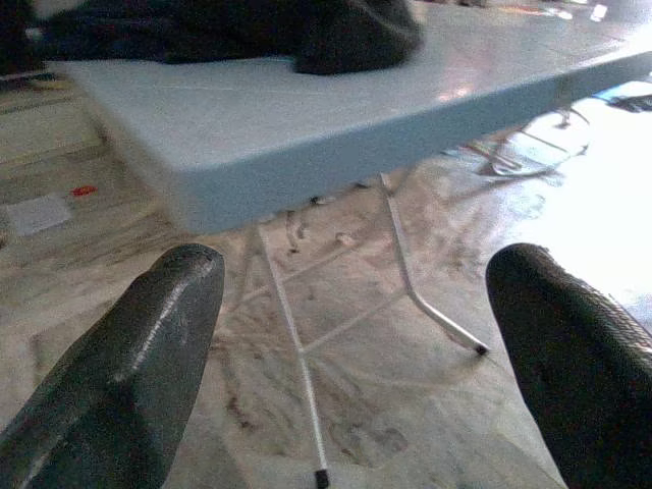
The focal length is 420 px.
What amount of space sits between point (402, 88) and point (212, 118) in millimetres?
165

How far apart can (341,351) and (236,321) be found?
31.2cm

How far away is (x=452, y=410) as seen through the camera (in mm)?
933

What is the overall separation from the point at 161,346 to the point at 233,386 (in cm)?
99.5

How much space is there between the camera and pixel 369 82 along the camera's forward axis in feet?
1.22

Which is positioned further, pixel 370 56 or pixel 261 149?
pixel 370 56

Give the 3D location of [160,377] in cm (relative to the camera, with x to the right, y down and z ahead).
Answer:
(-2.7, 2.1, 6.5)

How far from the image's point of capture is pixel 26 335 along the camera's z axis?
3.638 feet

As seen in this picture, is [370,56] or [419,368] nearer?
[370,56]

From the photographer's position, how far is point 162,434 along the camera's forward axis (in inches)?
2.64

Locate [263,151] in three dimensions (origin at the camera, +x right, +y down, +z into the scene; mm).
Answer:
(-43, -59, 259)

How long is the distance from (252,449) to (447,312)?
62.9cm

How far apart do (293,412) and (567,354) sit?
94.5cm

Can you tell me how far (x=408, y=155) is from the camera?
0.32m

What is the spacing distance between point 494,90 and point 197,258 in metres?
0.35

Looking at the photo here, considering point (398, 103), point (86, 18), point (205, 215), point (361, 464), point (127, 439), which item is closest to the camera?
point (127, 439)

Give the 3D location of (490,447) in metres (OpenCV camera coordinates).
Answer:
(0.341, 0.433, 0.869)

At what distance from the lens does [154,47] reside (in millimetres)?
462

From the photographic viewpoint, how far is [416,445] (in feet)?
2.86

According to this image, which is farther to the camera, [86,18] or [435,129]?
[86,18]

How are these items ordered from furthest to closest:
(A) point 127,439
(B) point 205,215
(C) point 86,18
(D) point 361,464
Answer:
(D) point 361,464 → (C) point 86,18 → (B) point 205,215 → (A) point 127,439

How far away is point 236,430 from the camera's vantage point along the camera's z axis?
2.953 feet

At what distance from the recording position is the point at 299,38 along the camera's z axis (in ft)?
1.42
